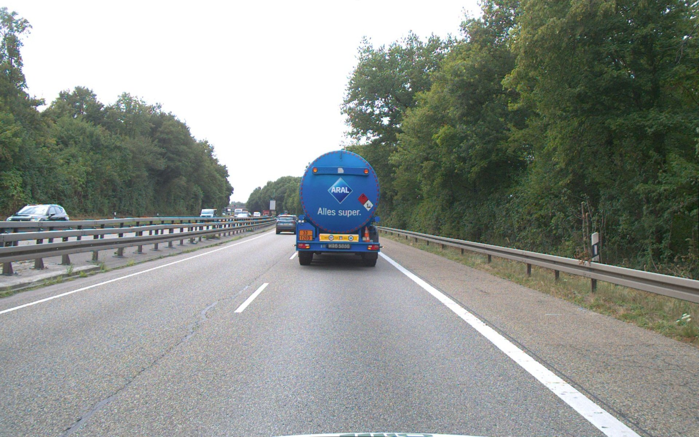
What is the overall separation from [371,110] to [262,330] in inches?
1918

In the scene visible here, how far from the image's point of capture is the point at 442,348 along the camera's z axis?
270 inches

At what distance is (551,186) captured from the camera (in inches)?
842

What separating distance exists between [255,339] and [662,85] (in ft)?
57.1

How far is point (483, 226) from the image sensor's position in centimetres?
3181

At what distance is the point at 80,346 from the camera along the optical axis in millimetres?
6647

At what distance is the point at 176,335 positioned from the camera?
7361 mm

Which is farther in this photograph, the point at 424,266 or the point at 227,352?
the point at 424,266

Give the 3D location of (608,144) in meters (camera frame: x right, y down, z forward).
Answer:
(9.02, -2.40, 20.94)

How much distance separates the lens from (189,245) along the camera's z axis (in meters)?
29.6

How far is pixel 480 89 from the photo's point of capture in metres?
28.1

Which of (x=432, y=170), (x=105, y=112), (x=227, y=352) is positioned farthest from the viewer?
(x=105, y=112)

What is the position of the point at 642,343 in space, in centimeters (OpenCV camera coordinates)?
(356, 152, 728)

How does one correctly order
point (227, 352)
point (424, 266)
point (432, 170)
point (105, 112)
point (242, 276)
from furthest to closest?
point (105, 112) → point (432, 170) → point (424, 266) → point (242, 276) → point (227, 352)

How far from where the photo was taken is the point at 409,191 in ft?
175

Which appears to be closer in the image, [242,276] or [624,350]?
[624,350]

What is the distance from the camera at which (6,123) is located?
145ft

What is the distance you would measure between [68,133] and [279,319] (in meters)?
67.5

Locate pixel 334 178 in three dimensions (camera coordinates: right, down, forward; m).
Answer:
(-0.60, -0.97, 16.55)

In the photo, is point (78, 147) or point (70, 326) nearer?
point (70, 326)

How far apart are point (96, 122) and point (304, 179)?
68.1m

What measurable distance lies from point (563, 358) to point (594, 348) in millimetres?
839

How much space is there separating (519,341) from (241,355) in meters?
3.43
